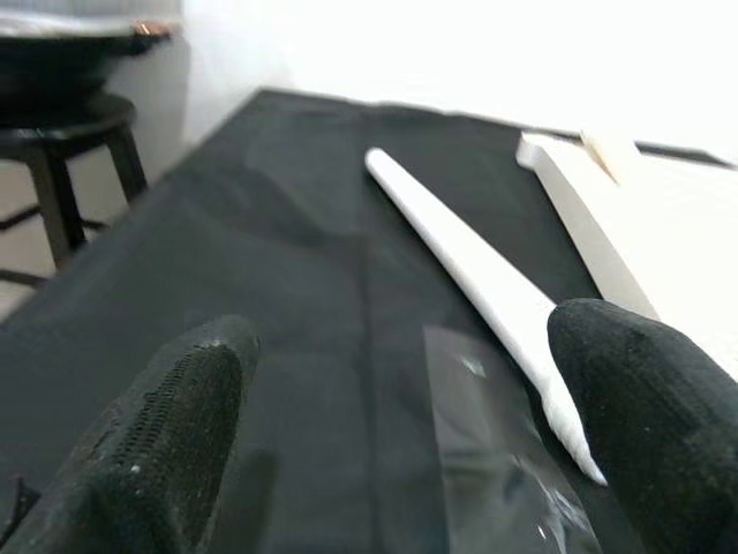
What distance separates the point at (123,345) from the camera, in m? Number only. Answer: 0.235
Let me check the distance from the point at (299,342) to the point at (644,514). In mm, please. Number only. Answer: 202
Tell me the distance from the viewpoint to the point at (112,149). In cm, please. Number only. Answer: 77.0
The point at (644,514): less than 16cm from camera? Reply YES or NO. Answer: YES.
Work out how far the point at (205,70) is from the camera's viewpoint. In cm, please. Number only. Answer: 81.5
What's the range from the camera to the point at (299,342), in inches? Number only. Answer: 10.1
